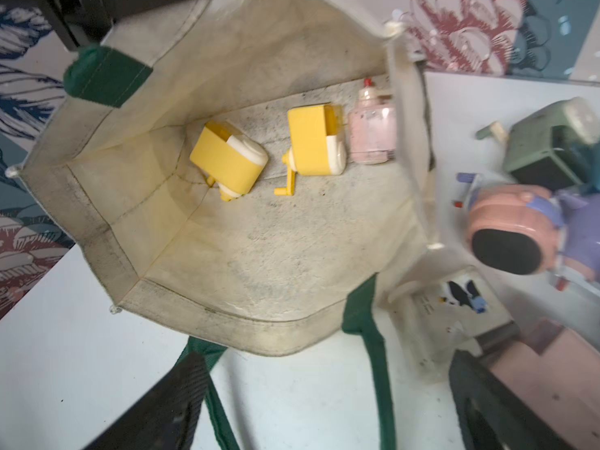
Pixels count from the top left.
What's the left-right separation from the fingertips to the green strap @ column 223, row 438?
A. left by 90 millimeters B. right by 90 millimeters
A
Do we move right or left to line up with the yellow pencil sharpener @ column 316, row 155?
A. left B. right
A
The green strap @ column 223, row 438 — depth?
A. 231 millimeters B. 402 millimeters C. 699 millimeters D. 1218 millimeters
A
